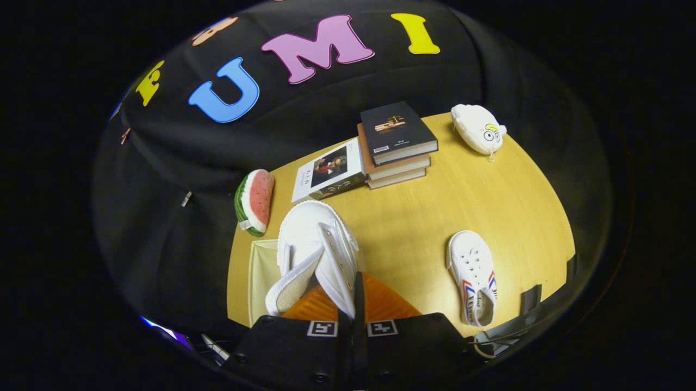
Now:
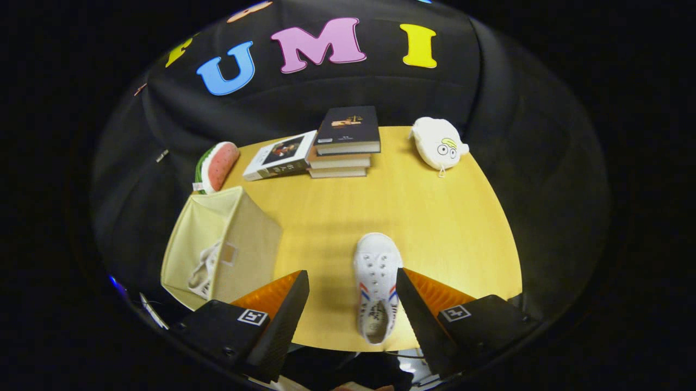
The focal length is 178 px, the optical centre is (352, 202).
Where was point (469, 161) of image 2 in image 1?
[507, 139]
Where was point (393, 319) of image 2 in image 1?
[496, 302]
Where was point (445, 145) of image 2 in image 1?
[489, 131]
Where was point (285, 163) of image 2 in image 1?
[341, 181]
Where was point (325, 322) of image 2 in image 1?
hidden
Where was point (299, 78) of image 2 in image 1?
[311, 86]
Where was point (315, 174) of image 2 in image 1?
[374, 185]
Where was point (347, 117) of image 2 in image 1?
[387, 119]
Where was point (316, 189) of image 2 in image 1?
[381, 200]
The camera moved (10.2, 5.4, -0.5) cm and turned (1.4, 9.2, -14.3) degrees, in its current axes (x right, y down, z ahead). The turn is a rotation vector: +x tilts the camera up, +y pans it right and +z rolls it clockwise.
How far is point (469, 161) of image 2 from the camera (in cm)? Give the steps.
In image 1: (507, 139)
Lens distortion: too large to triangulate
Depth ≈ 47.5 cm
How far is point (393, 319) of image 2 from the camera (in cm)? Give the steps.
In image 1: (496, 302)
Lens distortion: too large to triangulate
Depth ≈ 22.5 cm
